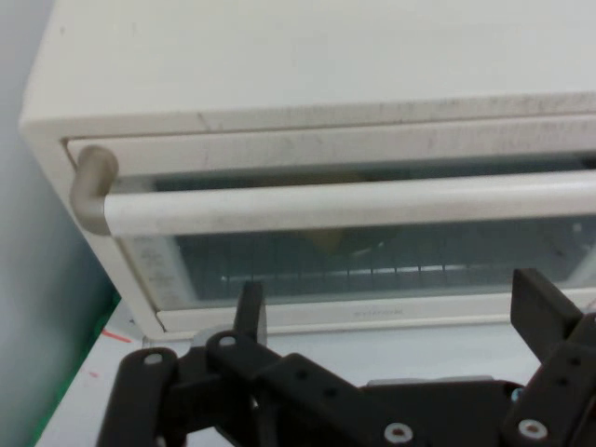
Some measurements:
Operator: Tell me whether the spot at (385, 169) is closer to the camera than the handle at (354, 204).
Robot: no
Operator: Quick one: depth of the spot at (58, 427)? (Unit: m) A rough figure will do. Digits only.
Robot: 0.52
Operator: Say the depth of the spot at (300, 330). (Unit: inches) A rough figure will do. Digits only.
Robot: 21
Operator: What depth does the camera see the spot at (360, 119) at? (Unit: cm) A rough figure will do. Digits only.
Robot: 31
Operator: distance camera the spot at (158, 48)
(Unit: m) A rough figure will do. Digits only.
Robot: 0.33
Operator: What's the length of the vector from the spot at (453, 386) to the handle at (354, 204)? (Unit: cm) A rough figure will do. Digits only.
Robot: 18
